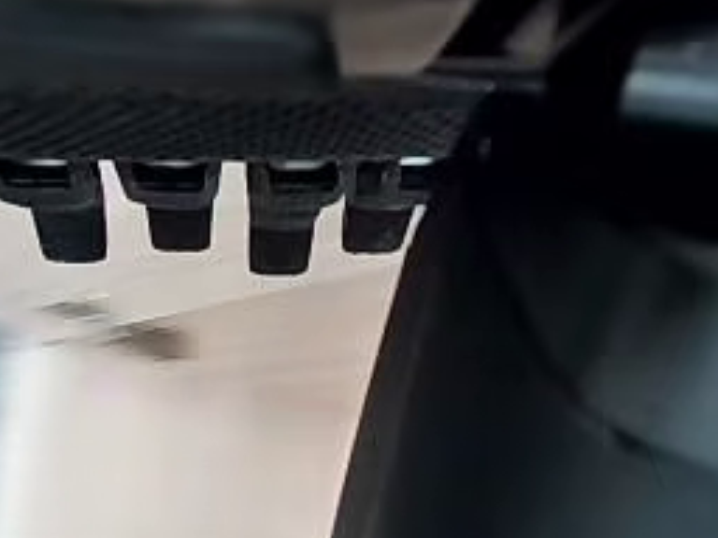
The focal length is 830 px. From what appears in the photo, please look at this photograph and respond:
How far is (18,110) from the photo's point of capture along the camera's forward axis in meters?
0.074

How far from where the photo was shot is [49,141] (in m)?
0.082

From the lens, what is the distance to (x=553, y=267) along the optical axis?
0.048 metres

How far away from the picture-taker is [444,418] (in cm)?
5.1

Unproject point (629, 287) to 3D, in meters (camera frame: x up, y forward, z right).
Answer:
(-0.001, 0.046, 0.014)

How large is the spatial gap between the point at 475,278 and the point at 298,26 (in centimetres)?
1.9

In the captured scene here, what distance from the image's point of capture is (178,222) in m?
0.157

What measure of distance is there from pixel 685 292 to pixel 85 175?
8.8 cm

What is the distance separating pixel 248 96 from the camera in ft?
0.216

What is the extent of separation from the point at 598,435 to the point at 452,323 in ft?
0.036

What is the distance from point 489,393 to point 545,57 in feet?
0.073

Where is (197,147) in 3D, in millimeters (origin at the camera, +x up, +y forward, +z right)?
(12, 83, -16)

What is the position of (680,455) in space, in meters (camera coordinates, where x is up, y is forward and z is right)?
(-0.010, 0.046, 0.017)

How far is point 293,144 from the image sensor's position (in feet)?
0.263

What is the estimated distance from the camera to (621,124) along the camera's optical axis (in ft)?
0.167

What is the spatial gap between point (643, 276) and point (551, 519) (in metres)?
0.014

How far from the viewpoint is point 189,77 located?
0.059 metres
